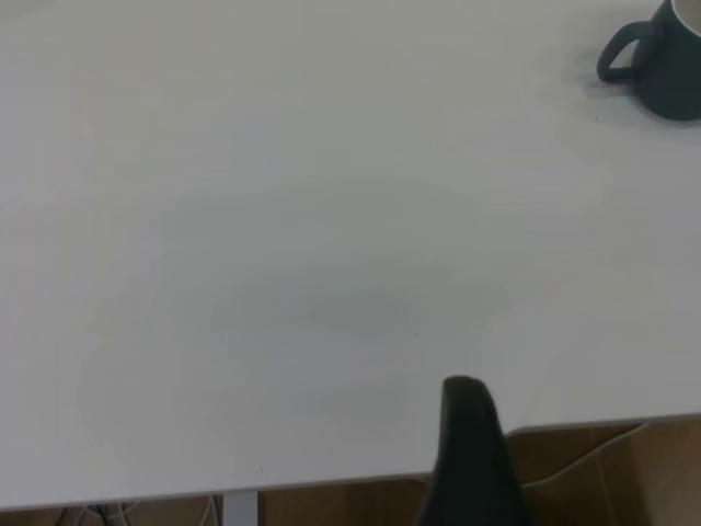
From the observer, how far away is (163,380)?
1.587 ft

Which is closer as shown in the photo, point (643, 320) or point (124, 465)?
point (124, 465)

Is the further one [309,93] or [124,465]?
[309,93]

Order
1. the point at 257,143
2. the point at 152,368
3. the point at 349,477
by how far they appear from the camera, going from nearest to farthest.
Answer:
the point at 349,477, the point at 152,368, the point at 257,143

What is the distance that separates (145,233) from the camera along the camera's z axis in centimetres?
53.5

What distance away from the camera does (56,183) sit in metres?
0.556

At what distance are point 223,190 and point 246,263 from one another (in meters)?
0.071

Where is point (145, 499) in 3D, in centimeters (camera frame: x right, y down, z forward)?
(-14.3, 15.3, 45.5)

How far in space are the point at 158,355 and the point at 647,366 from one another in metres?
0.351

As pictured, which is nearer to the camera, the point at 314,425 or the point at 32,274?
the point at 314,425

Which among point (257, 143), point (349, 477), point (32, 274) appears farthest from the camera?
point (257, 143)

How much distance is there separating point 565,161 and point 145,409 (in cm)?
37.9

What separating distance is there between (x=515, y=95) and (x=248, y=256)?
26.9 centimetres

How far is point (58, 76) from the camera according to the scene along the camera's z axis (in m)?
0.604

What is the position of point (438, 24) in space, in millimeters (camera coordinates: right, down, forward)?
(74, -226, 619)

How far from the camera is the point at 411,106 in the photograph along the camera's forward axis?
58.0cm

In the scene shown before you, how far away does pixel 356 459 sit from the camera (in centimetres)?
45.7

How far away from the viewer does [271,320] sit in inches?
19.72

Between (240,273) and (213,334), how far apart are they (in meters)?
0.053

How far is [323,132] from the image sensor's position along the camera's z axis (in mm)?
572

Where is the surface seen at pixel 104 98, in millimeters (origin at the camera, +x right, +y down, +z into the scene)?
(-222, -152, 592)

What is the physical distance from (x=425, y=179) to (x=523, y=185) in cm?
7.9

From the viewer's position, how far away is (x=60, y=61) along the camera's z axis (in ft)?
2.006
